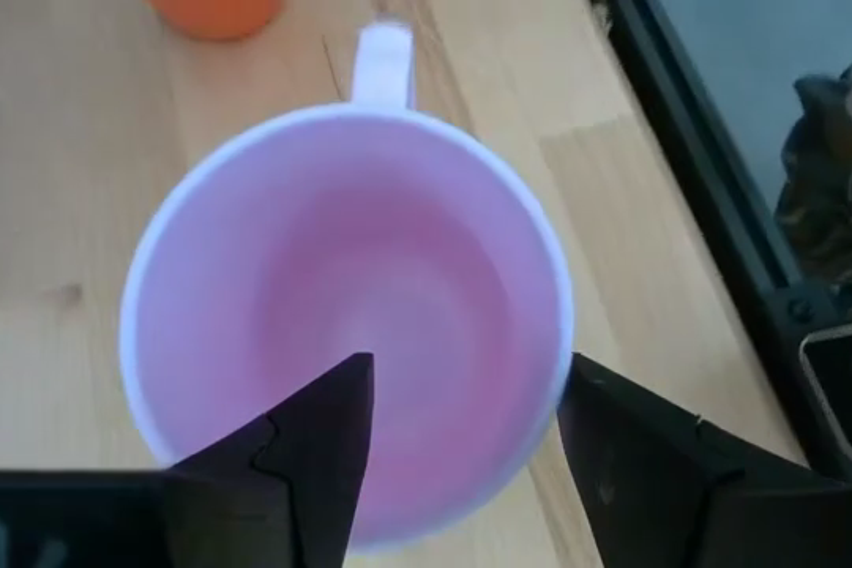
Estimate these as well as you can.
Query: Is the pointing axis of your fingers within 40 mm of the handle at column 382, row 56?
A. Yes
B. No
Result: B.
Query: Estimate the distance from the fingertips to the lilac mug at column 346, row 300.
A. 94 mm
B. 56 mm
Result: B.
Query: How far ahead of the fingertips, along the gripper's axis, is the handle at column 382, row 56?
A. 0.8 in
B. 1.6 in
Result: B.
